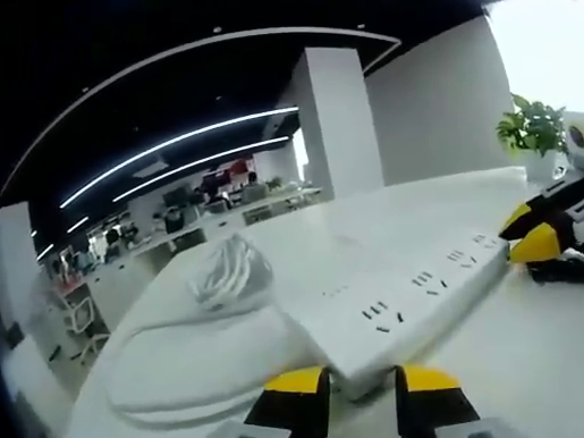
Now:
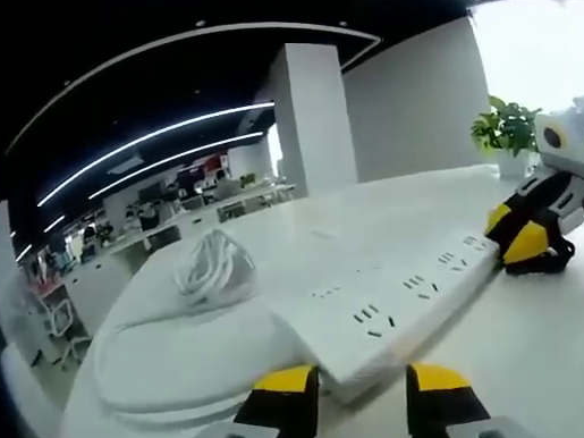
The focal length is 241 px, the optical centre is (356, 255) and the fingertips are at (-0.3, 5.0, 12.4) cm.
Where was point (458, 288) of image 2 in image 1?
[467, 285]
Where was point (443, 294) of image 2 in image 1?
[452, 290]
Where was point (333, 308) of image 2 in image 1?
[344, 306]
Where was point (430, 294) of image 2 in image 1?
[438, 290]
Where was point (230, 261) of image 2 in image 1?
[248, 266]
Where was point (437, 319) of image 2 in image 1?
[445, 315]
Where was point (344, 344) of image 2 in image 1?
[353, 341]
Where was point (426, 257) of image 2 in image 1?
[437, 255]
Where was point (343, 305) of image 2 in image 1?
[352, 303]
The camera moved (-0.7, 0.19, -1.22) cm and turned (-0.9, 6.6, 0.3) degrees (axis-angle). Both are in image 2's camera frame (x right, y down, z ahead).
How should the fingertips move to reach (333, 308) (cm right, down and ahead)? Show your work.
Match in image 1: (344, 306)
Lens distortion: small
Corrected for the turn = (344, 306) rotated by (0.9, -6.6, -0.3) degrees = (316, 303)
Parallax in x = 316 - 333 = -17 px
Pixels from centre = 316 - 356 = -40 px
Depth = (focal length · move right - pixels from centre · move ahead) / parallax = (241 · (-0.7) - (-40) · (-1.22)) / (-17) = (-168.7 - 48.8) / (-17) = -217.5 / (-17) = 12.8 cm
Right of the camera = (x - centre x) · depth / focal length = (333 - 356) · 12.8 / 241 = -1.2 cm
Down from the camera = (y - centre y) · depth / focal length = (308 - 255) · 12.8 / 241 = 2.8 cm
From the fingertips = (right, down, depth) - fingertips = (-1.2, 2.8, 12.8) - (-0.3, 5.0, 12.4) = (-0.9, -2.2, 0.4) cm
Is that point where the fingertips would close? no
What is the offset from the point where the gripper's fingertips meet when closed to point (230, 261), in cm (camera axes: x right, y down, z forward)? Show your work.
Match in image 1: (248, 266)
Lens distortion: too large to triangulate
Depth ≈ 25.1 cm
Right of the camera ≈ -14.6 cm
Down from the camera ≈ 0.7 cm
From the fingertips = (right, down, depth) - fingertips = (-14.6, 0.7, 25.1) - (-0.3, 5.0, 12.4) = (-14.3, -4.3, 12.7) cm
Is that point where the fingertips would close? no
